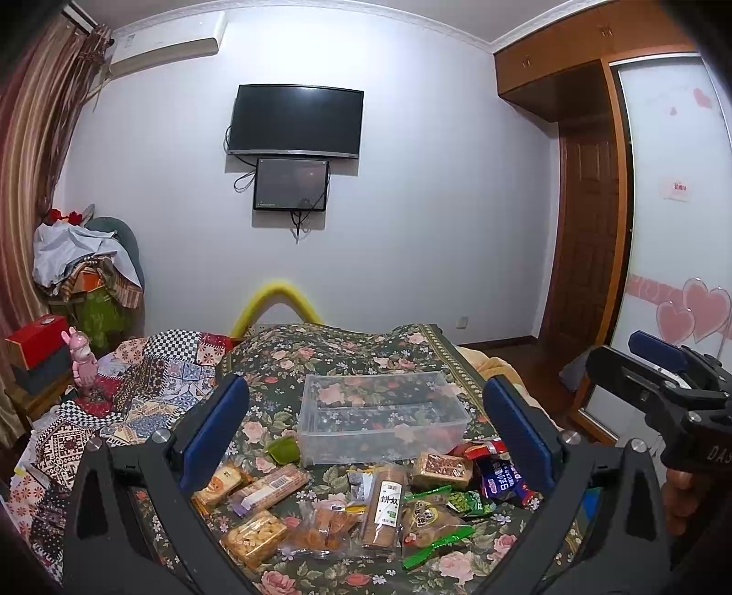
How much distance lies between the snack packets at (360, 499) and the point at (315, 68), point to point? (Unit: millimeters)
1886 millimeters
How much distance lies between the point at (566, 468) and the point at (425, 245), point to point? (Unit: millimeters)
1742 millimeters
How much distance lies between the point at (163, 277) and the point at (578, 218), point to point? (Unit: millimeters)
2896 millimeters
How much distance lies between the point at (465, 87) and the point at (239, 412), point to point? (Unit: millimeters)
2185 millimeters
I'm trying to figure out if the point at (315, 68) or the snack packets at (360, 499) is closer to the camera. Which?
the snack packets at (360, 499)
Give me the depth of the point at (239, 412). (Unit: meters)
0.097 meters
